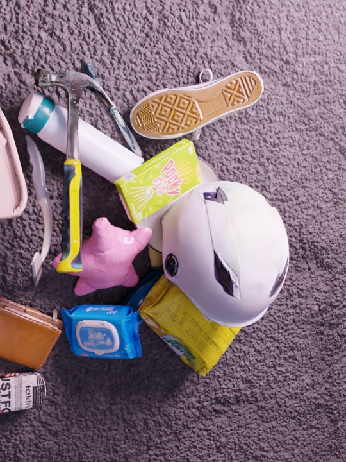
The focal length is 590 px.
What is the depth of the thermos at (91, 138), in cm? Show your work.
Edge pixels: (22, 104), (129, 172)
Real span parallel to the image plane ≈ 21.8 cm
Span in the image = √((129 − 22)² + (172 − 104)²) = 127 px
Depth = focal length × real span ÷ span in the image = 590 × 21.8 ÷ 127 = 101.3 cm
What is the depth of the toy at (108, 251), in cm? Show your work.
Edge pixels: (105, 217), (84, 295)
Real span parallel to the image plane ≈ 14.4 cm
Span in the image = √((105 − 84)² + (295 − 217)²) = 81 px
Depth = focal length × real span ÷ span in the image = 590 × 14.4 ÷ 81 = 104.9 cm
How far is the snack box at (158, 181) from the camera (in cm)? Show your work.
Edge pixels: (123, 204), (197, 158)
Real span parallel to the image plane ≈ 15.4 cm
Span in the image = √((197 − 123)² + (204 − 158)²) = 87 px
Depth = focal length × real span ÷ span in the image = 590 × 15.4 ÷ 87 = 104.4 cm
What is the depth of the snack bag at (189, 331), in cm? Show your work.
Edge pixels: (145, 296), (223, 353)
Real span parallel to the image plane ≈ 18.5 cm
Span in the image = √((223 − 145)² + (353 − 296)²) = 97 px
Depth = focal length × real span ÷ span in the image = 590 × 18.5 ÷ 97 = 112.5 cm
